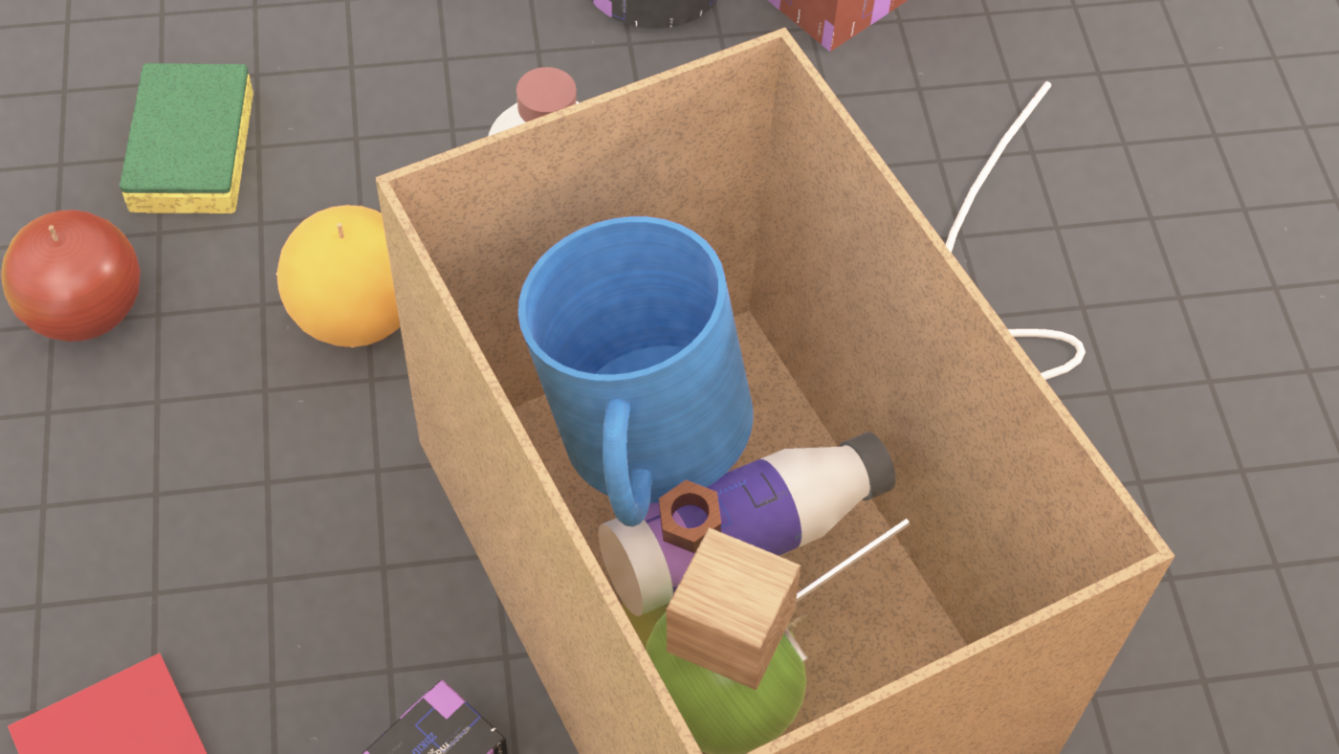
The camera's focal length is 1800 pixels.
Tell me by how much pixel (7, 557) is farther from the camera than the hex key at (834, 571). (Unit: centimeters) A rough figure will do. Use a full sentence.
The distance from the camera to pixel (7, 557) exceeds that to the hex key at (834, 571) by 13 cm.
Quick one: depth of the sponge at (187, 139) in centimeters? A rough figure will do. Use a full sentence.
From where the picture was taken, the sponge at (187, 139) is about 102 cm away.
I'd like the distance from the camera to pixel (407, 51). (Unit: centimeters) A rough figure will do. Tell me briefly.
Pixel (407, 51) appears at a camera distance of 110 cm.
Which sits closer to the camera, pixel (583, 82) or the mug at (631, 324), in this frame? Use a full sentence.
In this photo, of pixel (583, 82) and the mug at (631, 324), the one closer to the camera is the mug at (631, 324).
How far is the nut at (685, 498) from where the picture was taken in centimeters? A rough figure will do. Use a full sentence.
Along the camera's viewing axis, the nut at (685, 498) is 79 cm out.
